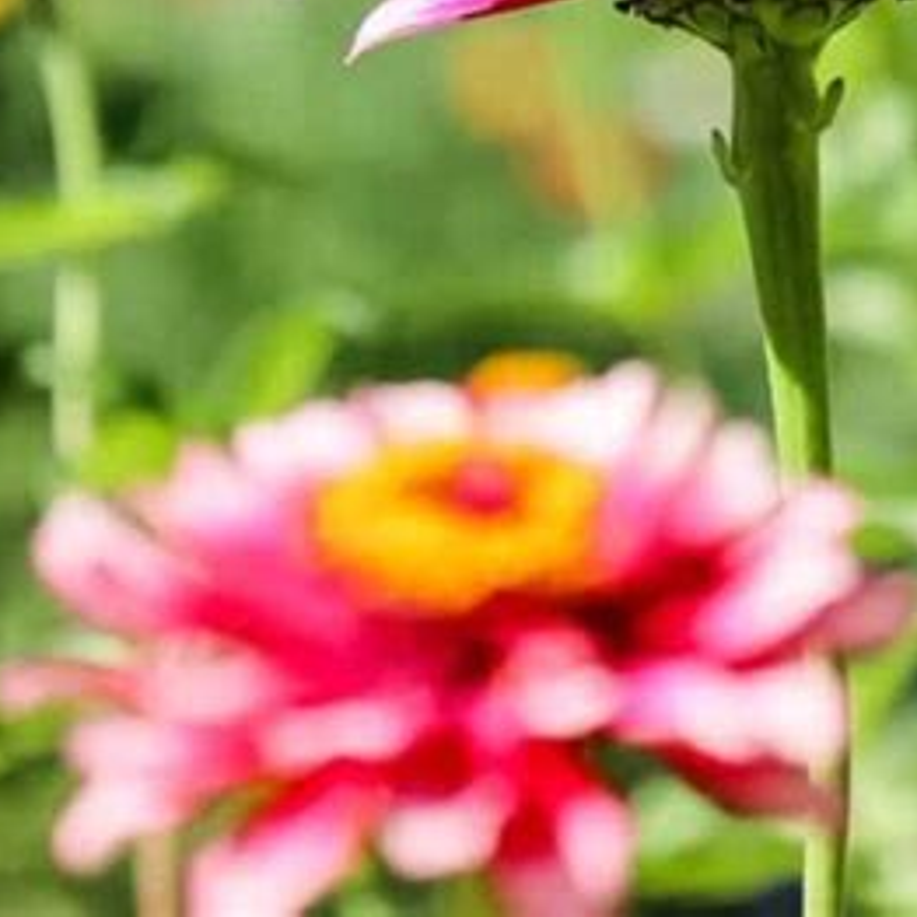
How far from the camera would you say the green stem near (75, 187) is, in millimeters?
760 mm

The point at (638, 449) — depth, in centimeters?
51.3 cm

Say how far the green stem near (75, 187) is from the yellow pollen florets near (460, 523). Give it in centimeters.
27.3 cm

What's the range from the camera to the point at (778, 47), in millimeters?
575 mm

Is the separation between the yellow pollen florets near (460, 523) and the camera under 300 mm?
No

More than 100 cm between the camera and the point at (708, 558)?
No

